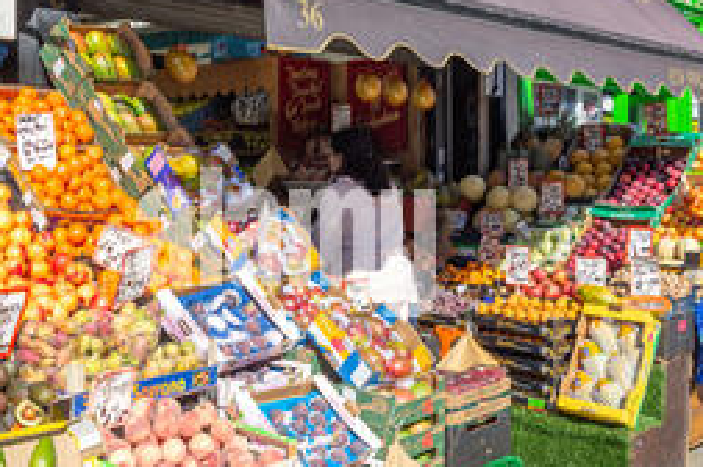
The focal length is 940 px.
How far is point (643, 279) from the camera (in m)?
6.461
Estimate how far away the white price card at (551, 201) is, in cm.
835.2
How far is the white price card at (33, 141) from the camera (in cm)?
476.6
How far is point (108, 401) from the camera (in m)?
3.664
